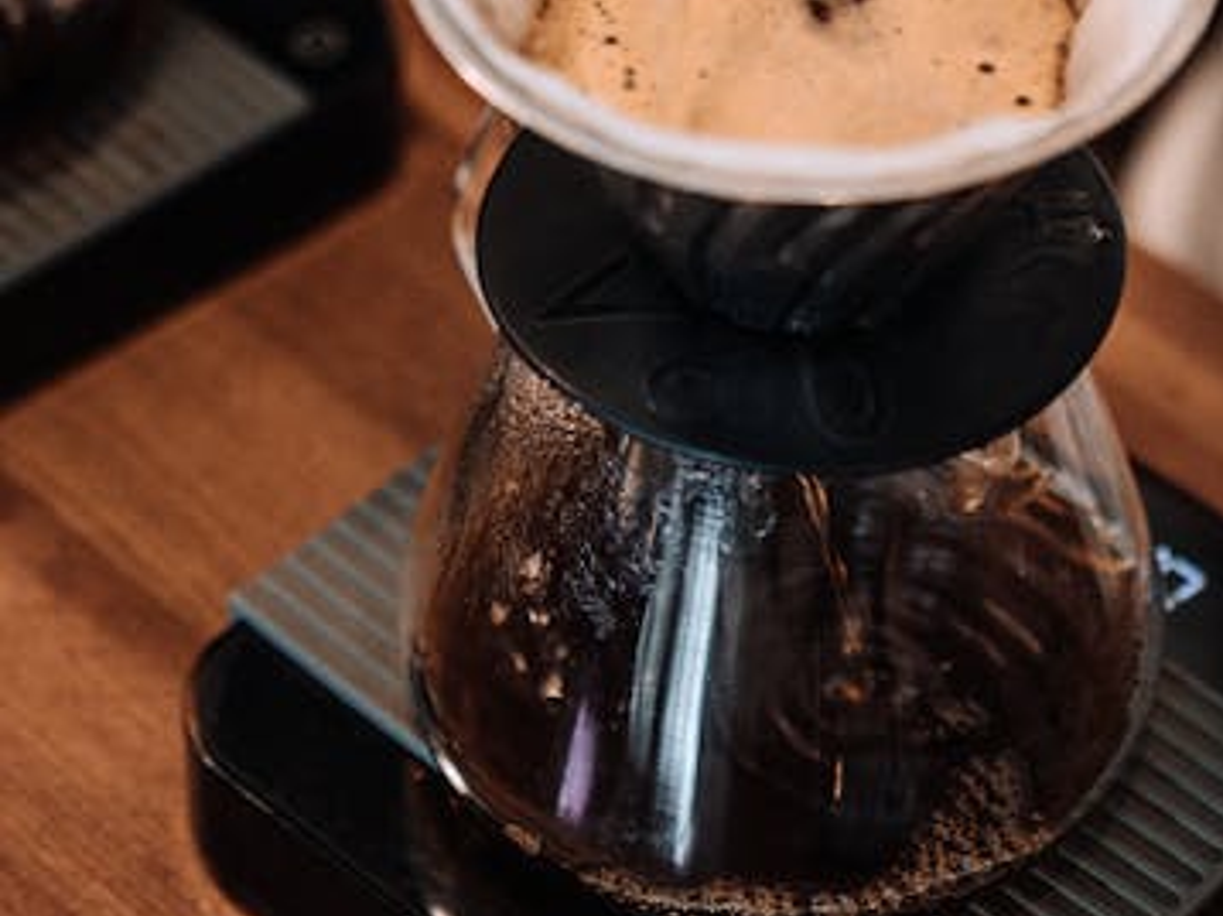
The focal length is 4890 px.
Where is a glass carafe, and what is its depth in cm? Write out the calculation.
Location: (780, 657)
Edge pixels: (411, 630), (1149, 671)
Span in the image = sqrt((1149 - 411)**2 + (671 - 630)**2) = 739 px
Real span ~ 11.1 cm
Distance from the camera = focal length * real span / span in the image = 4890 * 11.1 / 739 = 73.4 cm
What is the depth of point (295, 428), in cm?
87.2
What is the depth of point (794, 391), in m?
0.71
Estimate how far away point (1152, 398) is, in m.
0.89
